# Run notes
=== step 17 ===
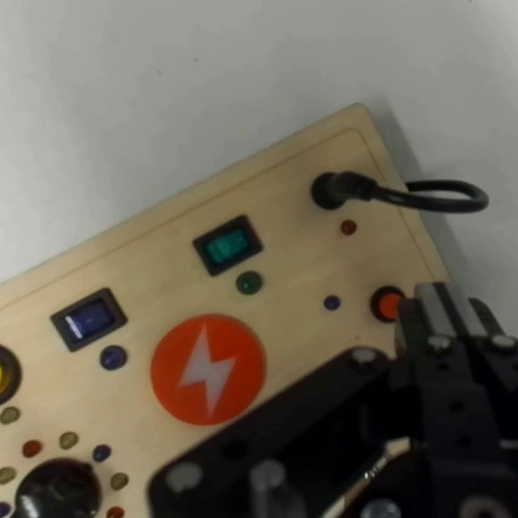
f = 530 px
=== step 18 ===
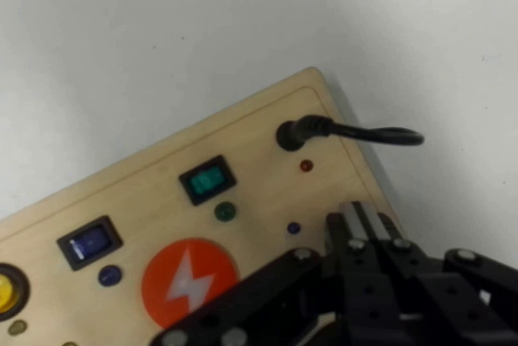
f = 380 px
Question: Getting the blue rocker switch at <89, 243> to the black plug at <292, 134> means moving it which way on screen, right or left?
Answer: right

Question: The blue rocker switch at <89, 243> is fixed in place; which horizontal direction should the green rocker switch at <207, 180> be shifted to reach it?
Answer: left

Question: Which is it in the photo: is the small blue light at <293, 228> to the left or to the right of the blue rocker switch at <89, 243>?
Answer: right

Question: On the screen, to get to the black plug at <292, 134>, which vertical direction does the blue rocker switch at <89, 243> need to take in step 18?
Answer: up

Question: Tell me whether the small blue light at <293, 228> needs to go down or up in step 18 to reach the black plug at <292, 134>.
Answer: up

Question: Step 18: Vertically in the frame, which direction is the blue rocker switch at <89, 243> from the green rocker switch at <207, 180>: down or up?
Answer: down

